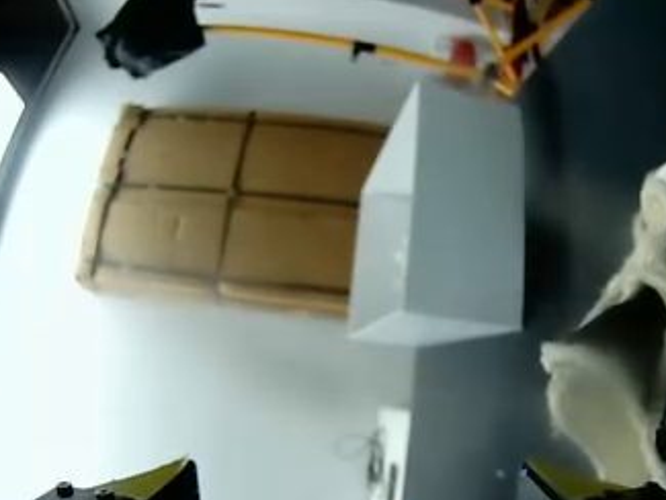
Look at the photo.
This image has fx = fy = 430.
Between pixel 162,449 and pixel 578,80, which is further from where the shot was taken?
pixel 162,449
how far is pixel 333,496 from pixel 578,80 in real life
1.58 m
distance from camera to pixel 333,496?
1.46 m
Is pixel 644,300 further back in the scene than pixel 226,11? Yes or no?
no
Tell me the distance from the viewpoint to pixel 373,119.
1.92 m
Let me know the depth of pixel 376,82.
1.99 m
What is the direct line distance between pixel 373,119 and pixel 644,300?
1.85 m
